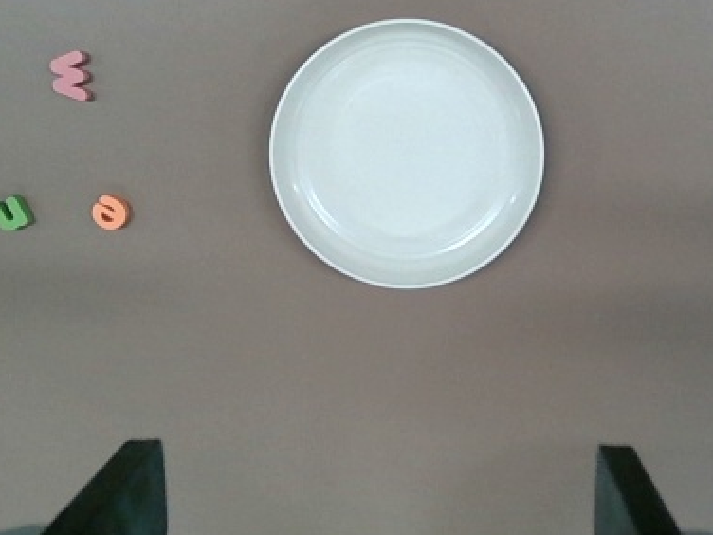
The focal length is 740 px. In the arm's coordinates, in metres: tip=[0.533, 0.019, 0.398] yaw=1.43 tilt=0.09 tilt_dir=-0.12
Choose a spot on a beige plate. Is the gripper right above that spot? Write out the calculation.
Beige plate: pixel (408, 154)
Spot straight below the gripper: (413, 164)
Error right in the picture ≈ -0.003 m
Error up in the picture ≈ 0.008 m
Picture right, in the arm's axes = (cos(yaw), sin(yaw)) = (cos(1.43), sin(1.43)) = (0.140, 0.990)
Picture up, in the arm's axes = (-sin(yaw), cos(yaw)) = (-0.990, 0.140)
Move = error right × picture right + error up × picture up = -0.003 × (0.140, 0.990) + 0.008 × (-0.990, 0.140) = (-0.008, -0.002) m
Target = tip + move = (0.533, 0.019) + (-0.008, -0.002) = (0.525, 0.017) m
Length of the move = √((-0.008)² + (-0.002)²) = 0.008 m
Lined up (within 0.02 m)? 0.008 < 0.02, so yes
